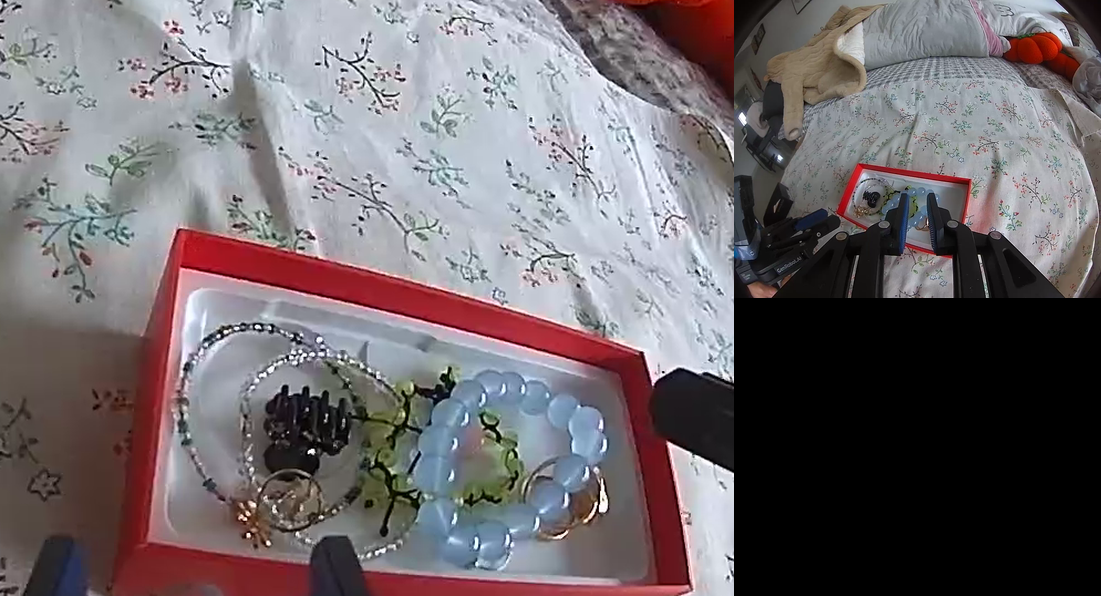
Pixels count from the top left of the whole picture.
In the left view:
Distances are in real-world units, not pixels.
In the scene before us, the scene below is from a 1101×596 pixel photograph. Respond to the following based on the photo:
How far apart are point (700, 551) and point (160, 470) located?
0.274 metres

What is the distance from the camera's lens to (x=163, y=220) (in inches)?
9.84

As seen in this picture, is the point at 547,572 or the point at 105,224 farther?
the point at 105,224

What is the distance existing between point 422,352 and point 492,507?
0.055 meters

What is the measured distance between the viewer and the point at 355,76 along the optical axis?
39.2 cm

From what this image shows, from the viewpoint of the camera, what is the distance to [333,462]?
7.40 inches

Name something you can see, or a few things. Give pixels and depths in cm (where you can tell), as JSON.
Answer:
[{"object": "blue bead bracelet", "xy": [509, 466]}, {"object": "black hair clip", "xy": [307, 424], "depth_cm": 17.4}]

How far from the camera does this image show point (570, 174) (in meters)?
0.452

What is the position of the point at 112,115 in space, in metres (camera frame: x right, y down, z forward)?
(-0.116, -0.089, 0.299)

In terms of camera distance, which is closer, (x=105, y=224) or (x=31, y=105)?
(x=105, y=224)

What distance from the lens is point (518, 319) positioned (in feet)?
0.744

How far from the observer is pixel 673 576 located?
0.200 m

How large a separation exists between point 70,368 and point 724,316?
1.390ft

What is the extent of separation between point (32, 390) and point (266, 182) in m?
0.143

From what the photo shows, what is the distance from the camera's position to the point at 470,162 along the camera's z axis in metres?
0.406

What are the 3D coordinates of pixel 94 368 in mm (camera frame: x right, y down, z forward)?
(-87, 22, 205)

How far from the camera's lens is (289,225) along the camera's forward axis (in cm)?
27.5

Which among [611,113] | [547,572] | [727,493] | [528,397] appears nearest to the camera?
[547,572]
